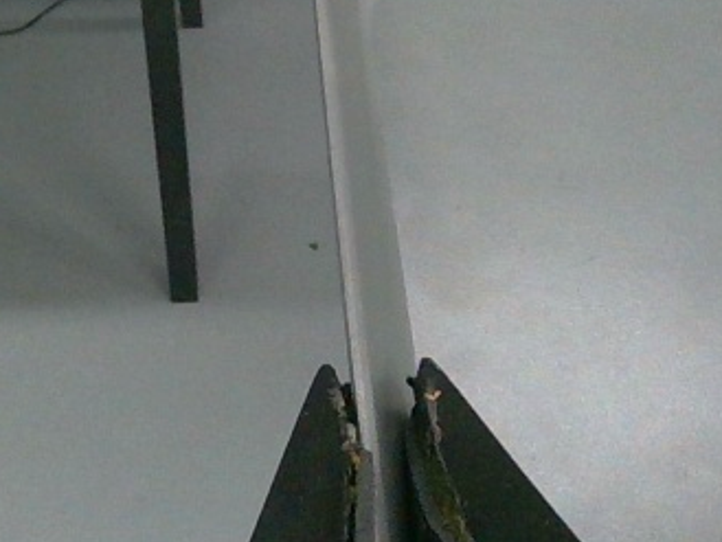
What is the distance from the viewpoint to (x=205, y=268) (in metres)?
1.172

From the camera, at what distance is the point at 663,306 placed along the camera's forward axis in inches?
4.67

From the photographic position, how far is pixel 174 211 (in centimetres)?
104.7

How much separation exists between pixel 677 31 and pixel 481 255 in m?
0.059

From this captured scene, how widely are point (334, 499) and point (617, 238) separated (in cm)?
6.5

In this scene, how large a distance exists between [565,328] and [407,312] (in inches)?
0.79

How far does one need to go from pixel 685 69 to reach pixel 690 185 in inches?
0.95

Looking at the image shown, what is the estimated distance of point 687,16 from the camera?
15.0cm

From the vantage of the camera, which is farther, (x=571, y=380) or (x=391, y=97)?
(x=391, y=97)

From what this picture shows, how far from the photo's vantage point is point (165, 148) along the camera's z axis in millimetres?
996

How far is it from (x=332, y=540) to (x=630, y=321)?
0.059 m

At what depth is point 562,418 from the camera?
0.109 meters

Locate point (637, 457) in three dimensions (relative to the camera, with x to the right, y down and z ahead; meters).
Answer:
(0.032, 0.021, 0.107)

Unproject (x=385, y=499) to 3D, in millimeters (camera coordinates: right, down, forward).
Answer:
(2, 23, 91)

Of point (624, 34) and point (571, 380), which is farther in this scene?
point (624, 34)

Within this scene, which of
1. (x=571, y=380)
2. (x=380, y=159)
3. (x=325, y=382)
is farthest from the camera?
(x=380, y=159)

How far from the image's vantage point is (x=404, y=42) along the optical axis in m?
0.142

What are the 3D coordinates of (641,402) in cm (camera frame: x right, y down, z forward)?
(3.3, 1.6, 11.0)

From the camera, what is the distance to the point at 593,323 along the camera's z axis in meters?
0.116

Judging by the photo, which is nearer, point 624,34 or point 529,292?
point 529,292

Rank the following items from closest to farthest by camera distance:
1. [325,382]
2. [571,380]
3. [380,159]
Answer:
[325,382] < [571,380] < [380,159]

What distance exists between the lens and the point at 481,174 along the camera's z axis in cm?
12.9
